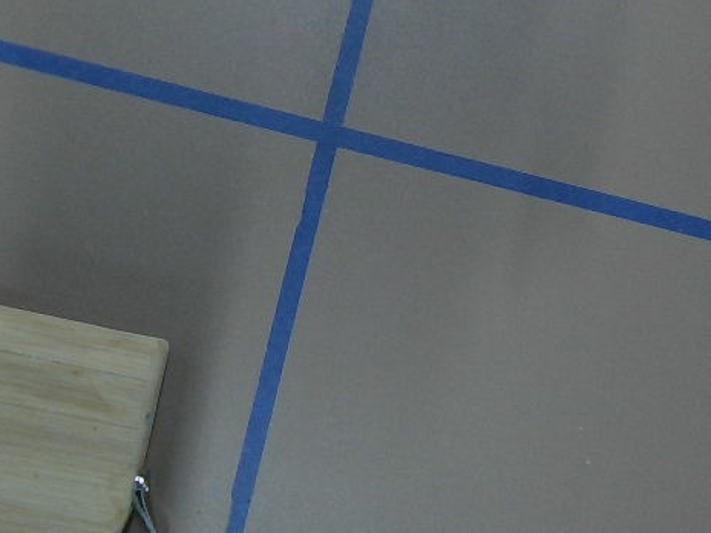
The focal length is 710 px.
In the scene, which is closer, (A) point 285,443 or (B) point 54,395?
(B) point 54,395

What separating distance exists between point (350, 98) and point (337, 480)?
0.189 meters

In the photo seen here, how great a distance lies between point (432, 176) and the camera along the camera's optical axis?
35.5 cm

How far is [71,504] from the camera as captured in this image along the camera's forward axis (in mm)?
320

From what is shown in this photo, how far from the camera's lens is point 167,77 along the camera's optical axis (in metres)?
0.347

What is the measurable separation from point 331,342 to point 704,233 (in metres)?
0.199

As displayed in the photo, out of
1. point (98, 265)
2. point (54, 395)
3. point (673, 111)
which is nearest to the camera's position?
point (54, 395)

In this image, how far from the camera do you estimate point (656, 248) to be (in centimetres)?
36.2

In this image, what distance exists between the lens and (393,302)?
35.2cm

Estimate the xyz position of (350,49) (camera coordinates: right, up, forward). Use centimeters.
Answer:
(-0.3, 10.7, 35.4)

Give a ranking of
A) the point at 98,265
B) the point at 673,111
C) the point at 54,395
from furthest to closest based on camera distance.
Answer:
the point at 673,111
the point at 98,265
the point at 54,395

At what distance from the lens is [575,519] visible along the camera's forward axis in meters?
0.355

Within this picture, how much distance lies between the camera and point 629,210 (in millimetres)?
361

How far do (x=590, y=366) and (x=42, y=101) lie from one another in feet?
0.983

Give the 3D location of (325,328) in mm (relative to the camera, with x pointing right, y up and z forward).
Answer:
(-15, -31, 349)

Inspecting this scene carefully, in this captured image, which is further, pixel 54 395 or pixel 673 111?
pixel 673 111

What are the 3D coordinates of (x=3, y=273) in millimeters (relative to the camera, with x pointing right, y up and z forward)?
(-167, -3, 339)

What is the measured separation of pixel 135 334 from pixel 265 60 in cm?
14.6

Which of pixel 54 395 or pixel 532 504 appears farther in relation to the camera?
pixel 532 504

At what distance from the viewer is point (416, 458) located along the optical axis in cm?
35.0

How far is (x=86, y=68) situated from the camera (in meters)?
0.344

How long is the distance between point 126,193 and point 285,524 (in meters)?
0.179

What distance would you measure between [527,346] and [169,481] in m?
0.189
